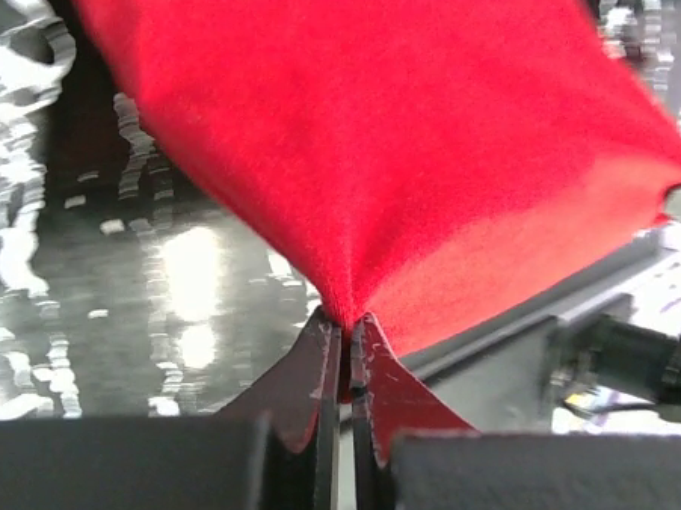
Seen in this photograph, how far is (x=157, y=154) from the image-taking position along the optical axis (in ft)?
0.67

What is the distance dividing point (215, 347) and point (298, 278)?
0.162 feet

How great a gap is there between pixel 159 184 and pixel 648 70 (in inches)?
20.35

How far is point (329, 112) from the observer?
171 millimetres

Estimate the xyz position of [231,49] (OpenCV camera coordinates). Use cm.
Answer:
(-3.2, -6.0, 17.2)

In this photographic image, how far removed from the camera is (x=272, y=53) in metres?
0.18

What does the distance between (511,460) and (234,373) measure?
0.23 m

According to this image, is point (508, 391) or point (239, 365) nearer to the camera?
point (239, 365)

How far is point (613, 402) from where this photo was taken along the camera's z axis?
0.57 metres

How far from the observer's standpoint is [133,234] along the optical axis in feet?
0.67

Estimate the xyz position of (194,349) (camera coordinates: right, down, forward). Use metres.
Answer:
(-0.057, 0.037, 0.233)

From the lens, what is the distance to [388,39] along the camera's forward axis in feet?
0.65

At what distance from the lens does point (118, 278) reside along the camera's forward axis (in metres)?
0.20

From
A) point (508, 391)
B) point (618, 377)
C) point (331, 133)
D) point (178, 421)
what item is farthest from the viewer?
point (618, 377)

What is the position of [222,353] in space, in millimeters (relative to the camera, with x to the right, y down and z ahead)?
(-48, 40, 244)

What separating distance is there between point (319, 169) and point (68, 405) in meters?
0.12

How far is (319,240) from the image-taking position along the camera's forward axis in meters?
0.14

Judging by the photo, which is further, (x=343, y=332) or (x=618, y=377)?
(x=618, y=377)

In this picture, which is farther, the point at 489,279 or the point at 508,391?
the point at 508,391

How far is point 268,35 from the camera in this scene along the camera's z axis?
0.18 metres

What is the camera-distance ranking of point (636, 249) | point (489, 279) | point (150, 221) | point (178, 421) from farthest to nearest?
point (636, 249) → point (150, 221) → point (489, 279) → point (178, 421)

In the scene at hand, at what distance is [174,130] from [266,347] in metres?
0.13

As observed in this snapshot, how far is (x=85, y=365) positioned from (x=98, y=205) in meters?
0.06
